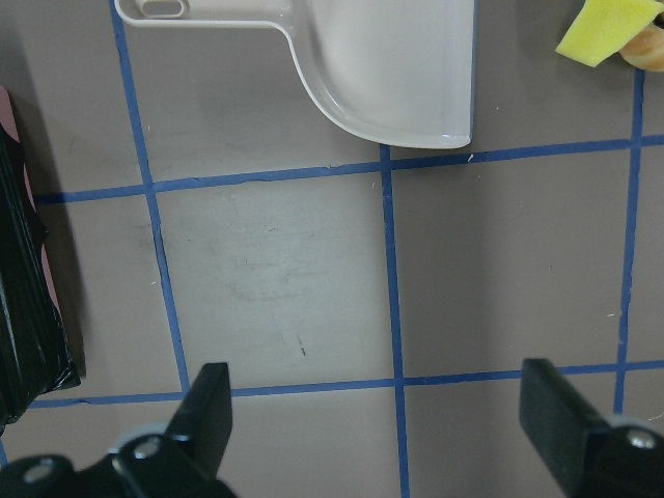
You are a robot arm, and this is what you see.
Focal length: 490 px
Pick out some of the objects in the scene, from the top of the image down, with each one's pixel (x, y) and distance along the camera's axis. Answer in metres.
yellow sponge: [602, 28]; 0.404 m
white plastic dustpan: [389, 72]; 0.453 m
black plastic bag: [35, 356]; 0.470 m

